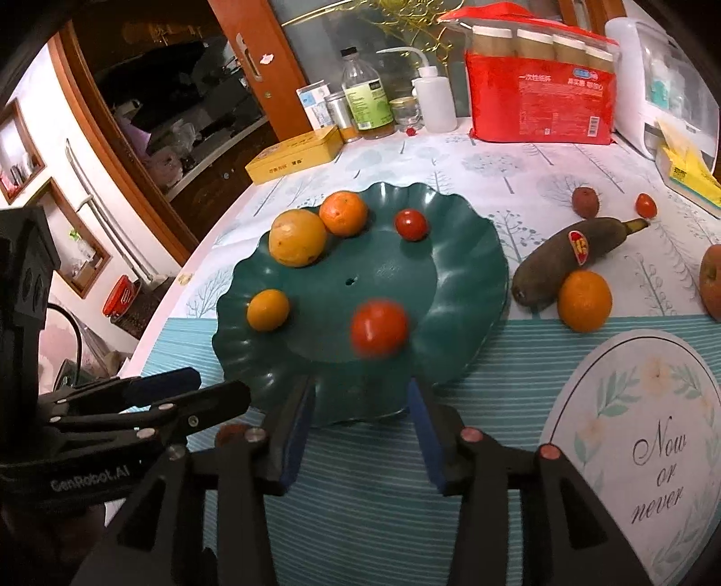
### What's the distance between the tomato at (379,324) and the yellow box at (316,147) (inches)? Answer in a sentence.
The 3D distance between the tomato at (379,324) and the yellow box at (316,147) comes to 15.9 inches.

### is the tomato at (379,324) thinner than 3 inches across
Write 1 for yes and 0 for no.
1

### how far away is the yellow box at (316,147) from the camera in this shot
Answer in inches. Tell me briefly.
The depth at the yellow box at (316,147) is 16.5 inches.

